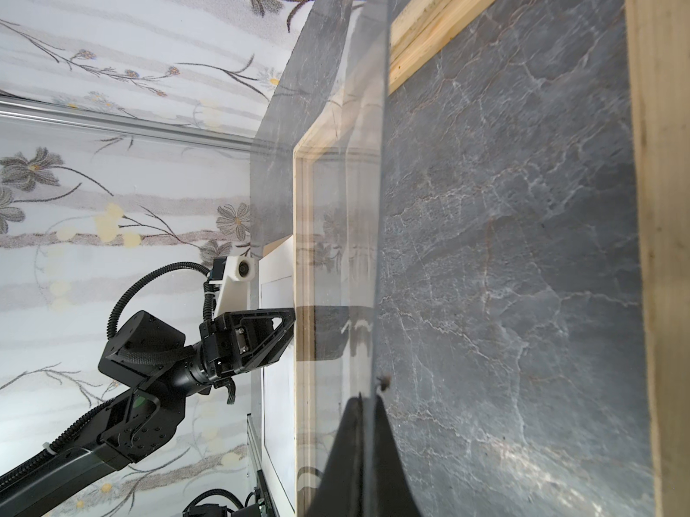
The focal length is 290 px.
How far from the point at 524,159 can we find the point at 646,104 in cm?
4.0

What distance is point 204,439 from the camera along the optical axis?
834 millimetres

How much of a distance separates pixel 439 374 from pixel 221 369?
0.922ft

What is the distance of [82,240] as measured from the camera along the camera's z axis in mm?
721

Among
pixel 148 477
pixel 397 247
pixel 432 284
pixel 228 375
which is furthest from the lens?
pixel 148 477

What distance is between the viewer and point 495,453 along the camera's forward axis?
0.132 meters

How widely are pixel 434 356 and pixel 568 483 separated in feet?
0.241

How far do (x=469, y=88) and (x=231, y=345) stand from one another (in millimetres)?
341

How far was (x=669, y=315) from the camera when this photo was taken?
0.253ft

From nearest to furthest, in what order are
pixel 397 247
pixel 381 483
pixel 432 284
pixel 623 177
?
pixel 381 483, pixel 623 177, pixel 432 284, pixel 397 247

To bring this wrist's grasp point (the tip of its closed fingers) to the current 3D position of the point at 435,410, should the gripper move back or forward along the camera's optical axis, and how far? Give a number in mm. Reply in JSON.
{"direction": "forward", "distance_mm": 72}

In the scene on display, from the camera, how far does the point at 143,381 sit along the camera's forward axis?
1.214ft

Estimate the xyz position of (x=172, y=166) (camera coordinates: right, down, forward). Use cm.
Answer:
(-45.0, -22.9, 79.2)

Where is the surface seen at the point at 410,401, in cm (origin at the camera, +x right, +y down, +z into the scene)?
(4.3, 8.6, 18.9)

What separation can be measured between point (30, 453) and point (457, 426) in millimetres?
960

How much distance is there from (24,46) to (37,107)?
20.6 cm

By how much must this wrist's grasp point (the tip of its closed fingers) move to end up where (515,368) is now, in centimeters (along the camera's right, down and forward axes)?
(6.8, -0.3, 2.6)

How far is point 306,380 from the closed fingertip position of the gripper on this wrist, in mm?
266

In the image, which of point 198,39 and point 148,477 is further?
point 148,477

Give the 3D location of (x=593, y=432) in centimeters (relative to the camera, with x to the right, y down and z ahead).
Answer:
(8.5, 5.6, 9.7)

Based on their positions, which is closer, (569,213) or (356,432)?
(356,432)

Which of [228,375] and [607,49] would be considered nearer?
[607,49]

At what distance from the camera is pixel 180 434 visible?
809mm

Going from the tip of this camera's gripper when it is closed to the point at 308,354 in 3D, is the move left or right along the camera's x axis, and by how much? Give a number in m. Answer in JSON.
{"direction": "left", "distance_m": 0.045}

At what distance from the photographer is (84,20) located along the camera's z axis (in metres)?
0.451

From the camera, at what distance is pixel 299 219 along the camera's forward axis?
0.349 metres

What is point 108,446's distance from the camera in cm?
36.2
